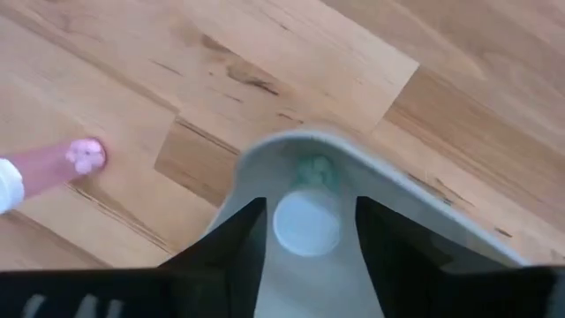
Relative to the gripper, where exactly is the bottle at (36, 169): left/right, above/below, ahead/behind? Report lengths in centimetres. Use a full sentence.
In the tool frame, the bottle at (36, 169) is offset from the fingertips by 13.5 cm to the left, 0.2 cm up and 3.3 cm forward.
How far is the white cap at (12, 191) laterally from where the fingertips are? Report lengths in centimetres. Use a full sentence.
Seen from the wrist camera, the white cap at (12, 191) is offset from the fingertips by 13.7 cm to the left.
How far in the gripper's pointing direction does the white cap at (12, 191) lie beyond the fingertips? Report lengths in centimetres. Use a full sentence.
Along the gripper's pointing direction, the white cap at (12, 191) lies ahead of the fingertips by 2.0 cm.
